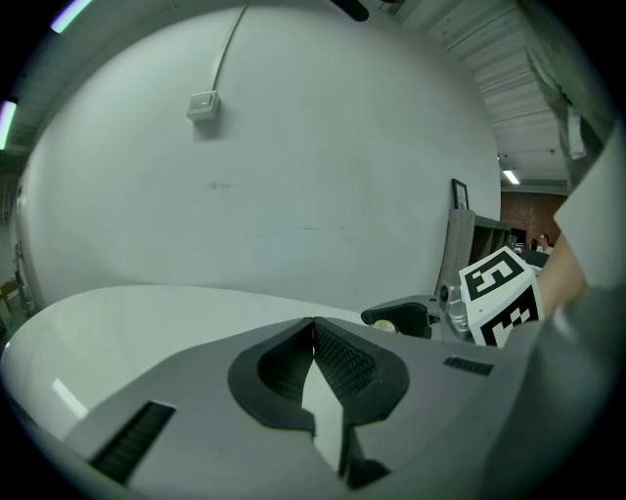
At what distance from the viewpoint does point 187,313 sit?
0.29 meters

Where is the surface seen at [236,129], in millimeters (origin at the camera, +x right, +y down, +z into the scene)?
(-232, -362, 343)

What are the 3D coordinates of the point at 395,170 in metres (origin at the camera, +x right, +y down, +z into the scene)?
(0.303, -0.290, 0.465)

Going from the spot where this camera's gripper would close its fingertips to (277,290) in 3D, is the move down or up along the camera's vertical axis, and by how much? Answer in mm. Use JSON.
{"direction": "down", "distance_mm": 86}

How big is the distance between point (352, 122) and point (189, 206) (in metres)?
0.59

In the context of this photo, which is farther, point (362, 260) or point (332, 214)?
point (362, 260)

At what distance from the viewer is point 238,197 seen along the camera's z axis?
1.290ft

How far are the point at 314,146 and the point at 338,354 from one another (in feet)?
1.62

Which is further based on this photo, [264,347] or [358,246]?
[358,246]

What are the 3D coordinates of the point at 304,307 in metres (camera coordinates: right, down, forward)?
(-0.021, 0.147, 0.357)

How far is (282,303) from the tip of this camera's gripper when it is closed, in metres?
0.29

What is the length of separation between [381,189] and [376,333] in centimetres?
51.5

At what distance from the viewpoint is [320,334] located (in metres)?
0.09

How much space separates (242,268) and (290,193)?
275 millimetres

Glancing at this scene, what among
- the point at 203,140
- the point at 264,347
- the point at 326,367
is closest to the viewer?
the point at 264,347

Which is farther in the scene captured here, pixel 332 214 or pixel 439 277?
pixel 439 277

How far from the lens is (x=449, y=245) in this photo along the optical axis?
57.7 cm

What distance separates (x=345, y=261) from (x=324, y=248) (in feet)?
0.30

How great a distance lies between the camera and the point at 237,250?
0.42m

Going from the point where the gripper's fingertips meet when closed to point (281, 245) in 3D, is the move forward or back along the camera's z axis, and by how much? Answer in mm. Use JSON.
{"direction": "forward", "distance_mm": 337}

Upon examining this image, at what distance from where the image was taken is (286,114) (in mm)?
359

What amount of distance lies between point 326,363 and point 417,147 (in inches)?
29.47

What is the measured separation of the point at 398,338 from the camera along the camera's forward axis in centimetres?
6.5

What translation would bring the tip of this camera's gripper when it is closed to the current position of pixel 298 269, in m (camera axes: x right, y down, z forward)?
(-0.055, 0.012, 0.364)

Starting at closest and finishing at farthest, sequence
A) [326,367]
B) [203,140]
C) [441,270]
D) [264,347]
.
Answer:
[264,347] < [326,367] < [203,140] < [441,270]

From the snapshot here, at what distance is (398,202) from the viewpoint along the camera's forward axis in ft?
1.62

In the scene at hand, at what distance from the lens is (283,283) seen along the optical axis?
47.4 cm
